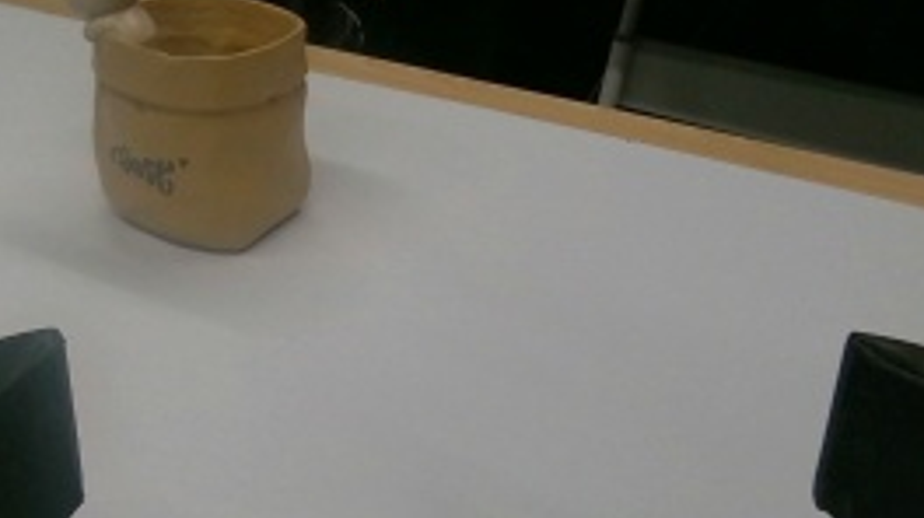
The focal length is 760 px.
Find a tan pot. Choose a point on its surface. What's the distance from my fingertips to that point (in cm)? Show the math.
Where the fingertips would meet: at (436, 383), depth ≈ 11.2 cm
Tan pot: at (201, 89), depth ≈ 25.1 cm
Ahead = object depth - fingertip depth = 25.1 - 11.2 = 13.9 cm
Right of the fingertips ≈ -6.6 cm
Down from the fingertips ≈ -8.7 cm
Straight-line distance = sqrt(ahead^2 + right^2 + down^2) = sqrt(13.9^2 + (-6.6)^2 + (-8.7)^2) = 17.7 cm
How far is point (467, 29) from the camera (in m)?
1.767
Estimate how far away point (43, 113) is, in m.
0.393
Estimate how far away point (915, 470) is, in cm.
7.6
